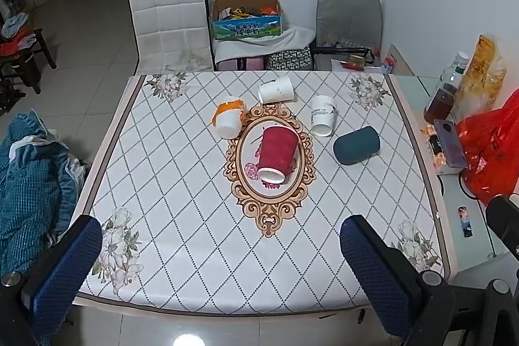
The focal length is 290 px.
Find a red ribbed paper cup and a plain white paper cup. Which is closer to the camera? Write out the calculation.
Red ribbed paper cup: at (276, 154), depth ~ 60.7 cm
Plain white paper cup: at (275, 90), depth ~ 76.2 cm
Compare the depths: 60.7 < 76.2
Closer: red ribbed paper cup
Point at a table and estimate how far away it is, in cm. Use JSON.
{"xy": [171, 263], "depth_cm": 52.2}
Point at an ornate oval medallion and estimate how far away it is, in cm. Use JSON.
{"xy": [267, 212], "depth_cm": 58.5}
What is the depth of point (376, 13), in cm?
132.0
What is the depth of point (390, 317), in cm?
6.7
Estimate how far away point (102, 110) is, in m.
1.952
